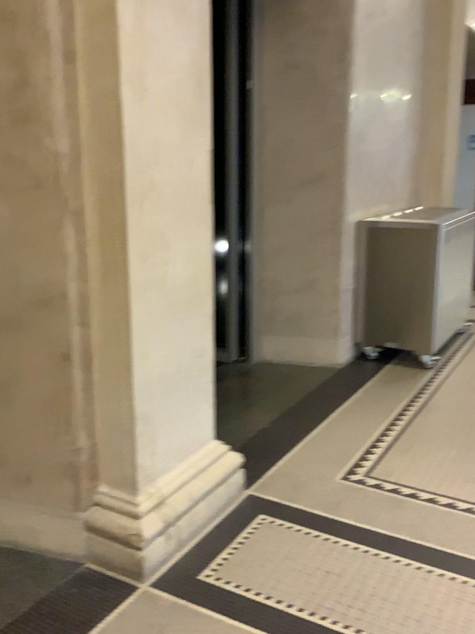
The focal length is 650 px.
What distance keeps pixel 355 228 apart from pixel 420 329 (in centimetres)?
83

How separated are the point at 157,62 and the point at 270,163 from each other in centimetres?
221

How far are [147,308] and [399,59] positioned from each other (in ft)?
11.3

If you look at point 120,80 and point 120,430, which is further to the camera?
point 120,430

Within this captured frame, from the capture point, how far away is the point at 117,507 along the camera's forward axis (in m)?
2.39

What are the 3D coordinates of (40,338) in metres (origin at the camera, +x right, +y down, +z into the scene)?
(-0.69, 0.08, 2.29)

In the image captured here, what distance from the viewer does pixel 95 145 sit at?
2127 mm

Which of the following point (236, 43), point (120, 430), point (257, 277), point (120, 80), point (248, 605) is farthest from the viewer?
point (257, 277)

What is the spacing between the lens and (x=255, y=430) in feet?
11.7

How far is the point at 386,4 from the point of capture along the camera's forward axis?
4588 millimetres

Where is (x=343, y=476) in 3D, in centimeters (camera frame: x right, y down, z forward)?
(50, 74, 308)

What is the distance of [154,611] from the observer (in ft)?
7.14

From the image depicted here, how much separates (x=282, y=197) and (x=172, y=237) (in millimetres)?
2113

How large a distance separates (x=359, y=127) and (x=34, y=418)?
10.4 feet

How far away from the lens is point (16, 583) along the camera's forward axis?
7.62 feet

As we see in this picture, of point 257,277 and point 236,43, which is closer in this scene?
point 236,43

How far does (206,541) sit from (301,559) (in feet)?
1.24

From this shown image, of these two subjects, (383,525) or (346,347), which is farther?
(346,347)

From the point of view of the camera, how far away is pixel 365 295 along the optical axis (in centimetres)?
467

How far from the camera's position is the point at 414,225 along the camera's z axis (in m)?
4.43

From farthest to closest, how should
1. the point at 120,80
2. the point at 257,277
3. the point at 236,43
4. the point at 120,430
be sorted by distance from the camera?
1. the point at 257,277
2. the point at 236,43
3. the point at 120,430
4. the point at 120,80

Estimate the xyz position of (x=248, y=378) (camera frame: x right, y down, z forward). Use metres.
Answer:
(0.08, 0.41, 4.41)

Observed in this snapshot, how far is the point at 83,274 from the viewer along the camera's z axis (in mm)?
2266
